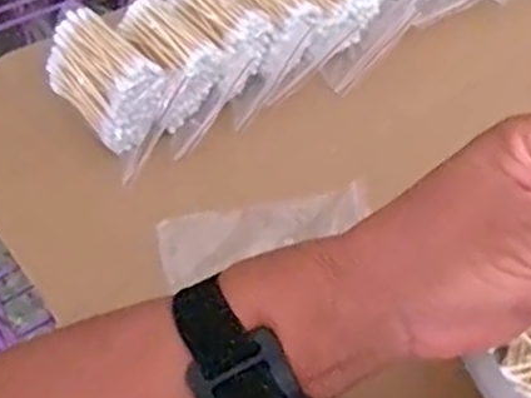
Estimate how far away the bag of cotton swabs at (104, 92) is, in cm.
46.4
